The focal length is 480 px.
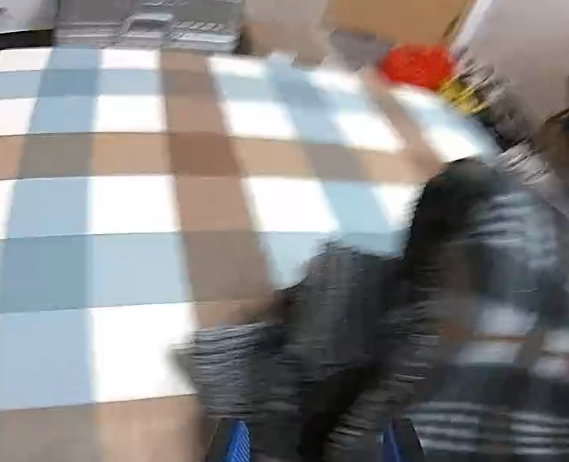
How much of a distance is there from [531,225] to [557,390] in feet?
0.238

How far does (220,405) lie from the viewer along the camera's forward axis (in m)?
0.227

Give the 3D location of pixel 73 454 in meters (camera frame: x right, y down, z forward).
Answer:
(-0.105, 0.104, 0.198)

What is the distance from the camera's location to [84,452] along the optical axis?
201 millimetres

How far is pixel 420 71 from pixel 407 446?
5.007 feet

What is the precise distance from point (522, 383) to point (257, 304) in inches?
6.63

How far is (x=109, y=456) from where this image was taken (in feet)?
0.668

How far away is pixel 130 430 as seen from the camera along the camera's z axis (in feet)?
0.709

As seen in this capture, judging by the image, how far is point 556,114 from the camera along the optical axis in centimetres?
137.2

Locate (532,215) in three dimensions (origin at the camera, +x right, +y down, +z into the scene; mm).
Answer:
(101, -10, 179)

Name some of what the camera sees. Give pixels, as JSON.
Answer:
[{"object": "storage box", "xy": [151, 9]}, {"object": "checked table cover", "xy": [43, 250]}]

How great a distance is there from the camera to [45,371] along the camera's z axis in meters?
0.226

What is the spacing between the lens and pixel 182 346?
0.259m

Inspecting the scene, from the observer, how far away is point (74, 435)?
205 mm

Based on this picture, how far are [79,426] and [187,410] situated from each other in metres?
0.058
